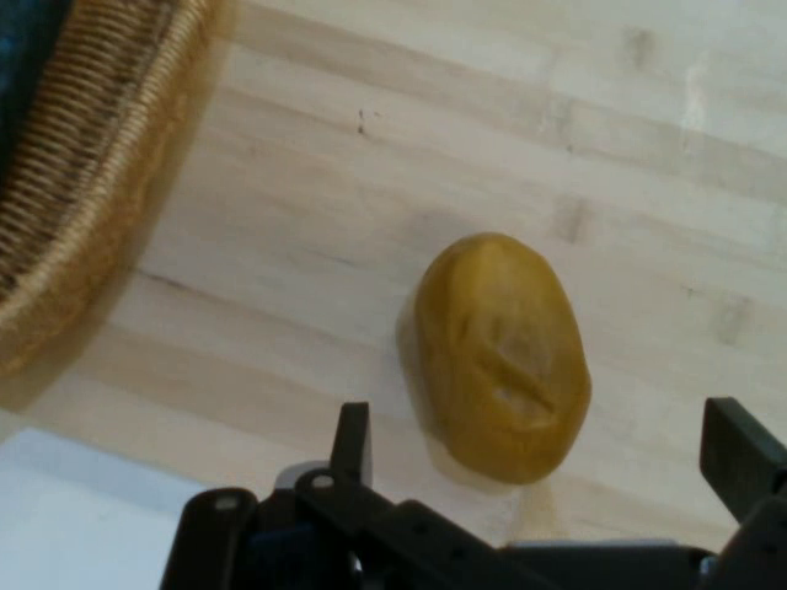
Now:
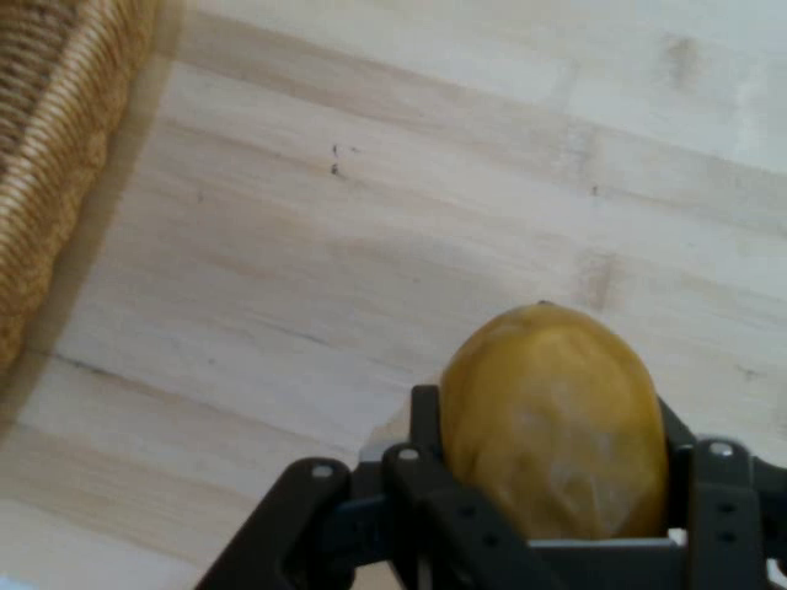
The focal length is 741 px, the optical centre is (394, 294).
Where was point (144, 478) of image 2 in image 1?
[211, 363]
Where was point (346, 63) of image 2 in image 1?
[370, 46]
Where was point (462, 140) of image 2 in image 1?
[464, 109]
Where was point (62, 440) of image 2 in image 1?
[145, 334]
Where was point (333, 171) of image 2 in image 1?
[360, 131]
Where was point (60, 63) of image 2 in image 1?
[166, 36]
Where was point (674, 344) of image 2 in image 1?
[631, 269]
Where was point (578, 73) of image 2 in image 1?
[558, 57]
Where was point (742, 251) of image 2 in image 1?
[687, 198]
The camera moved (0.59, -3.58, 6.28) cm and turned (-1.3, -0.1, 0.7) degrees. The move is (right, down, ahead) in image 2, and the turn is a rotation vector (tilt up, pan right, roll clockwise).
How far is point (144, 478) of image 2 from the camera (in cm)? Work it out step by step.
In image 1: (211, 363)
Lens distortion: small
Corrected for the turn = (211, 363) rotated by (1.3, 0.1, -0.7) degrees = (213, 348)
Parallax in y = 348 − 478 = -130 px
Pixels from centre = 348 − 294 = 54 px
Depth = (focal length × move down − pixels from centre × move ahead) / parallax = (741 × (-3.58) − 54 × 6.28) / (-130) = (-2652.78 − 339.12) / (-130) = -2991.9 / (-130) = 23.0 cm
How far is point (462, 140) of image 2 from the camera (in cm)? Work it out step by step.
In image 1: (464, 109)
Lens distortion: small
Corrected for the turn = (464, 109) rotated by (1.3, 0.1, -0.7) degrees = (463, 90)
Parallax in y = 90 − 140 = -50 px
Pixels from centre = 90 − 294 = -204 px
Depth = (focal length × move down − pixels from centre × move ahead) / parallax = (741 × (-3.58) − (-204) × 6.28) / (-50) = (-2652.78 − (-1281.12)) / (-50) = -1371.66 / (-50) = 27.4 cm
